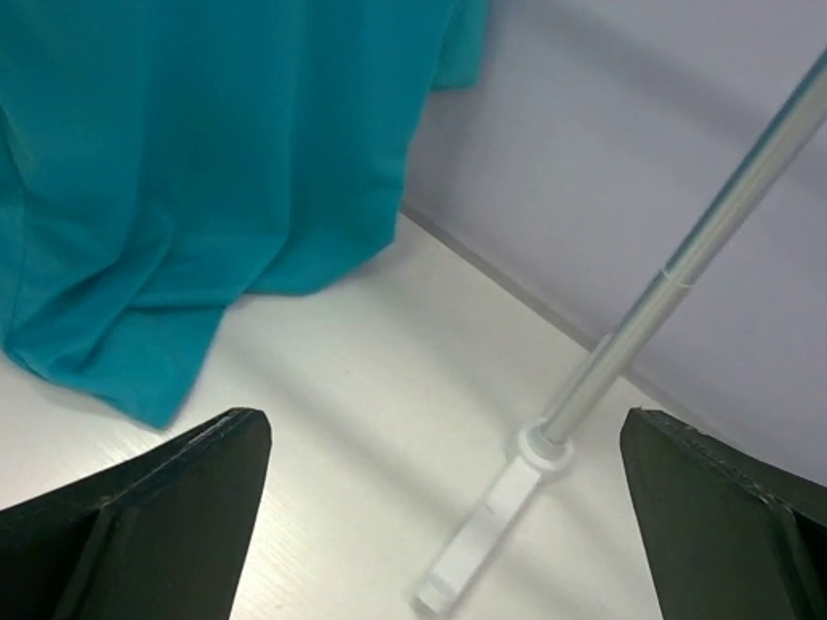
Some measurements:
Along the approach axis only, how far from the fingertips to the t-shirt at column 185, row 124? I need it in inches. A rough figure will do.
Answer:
14
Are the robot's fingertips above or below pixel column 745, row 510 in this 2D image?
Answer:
above
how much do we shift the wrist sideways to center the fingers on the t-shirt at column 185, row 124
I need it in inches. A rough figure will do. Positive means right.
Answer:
-8
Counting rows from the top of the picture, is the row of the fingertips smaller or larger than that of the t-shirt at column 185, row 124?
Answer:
larger
